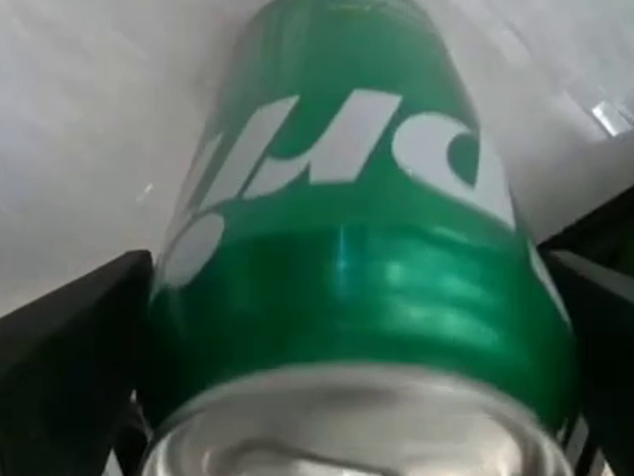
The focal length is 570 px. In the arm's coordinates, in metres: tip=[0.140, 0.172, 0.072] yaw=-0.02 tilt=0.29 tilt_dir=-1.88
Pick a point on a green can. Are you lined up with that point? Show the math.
Green can: pixel (359, 319)
Going straight down, the gripper lands at: (356, 75)
Error right in the picture ≈ -0.001 m
Error up in the picture ≈ 0.026 m (as if seen from straight overhead; perspective puts the point's pixel below the landing spot)
Picture right, in the arm's axes = (cos(yaw), sin(yaw)) = (cos(-0.02), sin(-0.02)) = (1.000, -0.020)
Picture up, in the arm's axes = (-sin(yaw), cos(yaw)) = (0.020, 1.000)
Move = error right × picture right + error up × picture up = -0.001 × (1.000, -0.020) + 0.026 × (0.020, 1.000) = (0.000, 0.026) m
Target = tip + move = (0.140, 0.172) + (0.000, 0.026) = (0.140, 0.198) m
Length of the move = √(0.000² + 0.026²) = 0.026 m
Lined up (within 0.02 m)? 0.026 ≥ 0.02, so no
